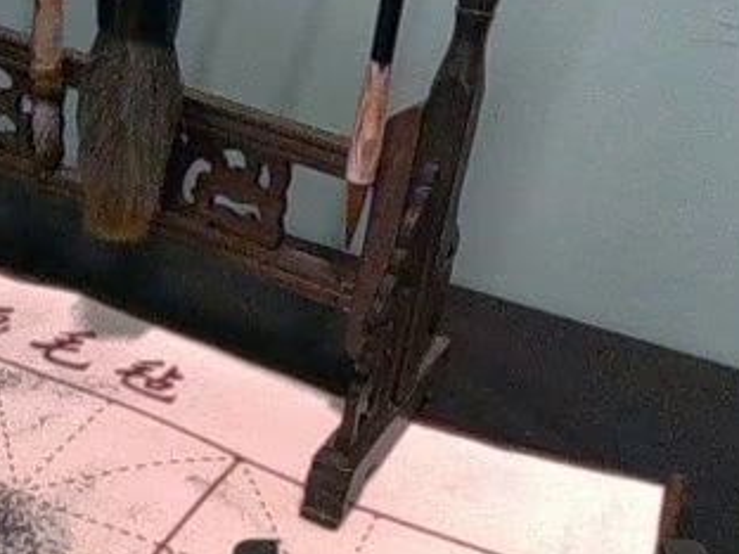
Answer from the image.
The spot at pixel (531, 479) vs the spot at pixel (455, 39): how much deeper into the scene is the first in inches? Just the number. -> 2.3
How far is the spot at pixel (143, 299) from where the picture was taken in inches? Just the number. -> 15.4
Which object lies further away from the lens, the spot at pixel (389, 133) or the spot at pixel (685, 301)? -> spot at pixel (685, 301)
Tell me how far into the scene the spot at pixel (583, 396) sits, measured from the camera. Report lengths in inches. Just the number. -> 14.8
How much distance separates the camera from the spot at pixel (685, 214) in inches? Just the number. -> 15.7
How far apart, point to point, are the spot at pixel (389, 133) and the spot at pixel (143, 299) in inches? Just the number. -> 6.1
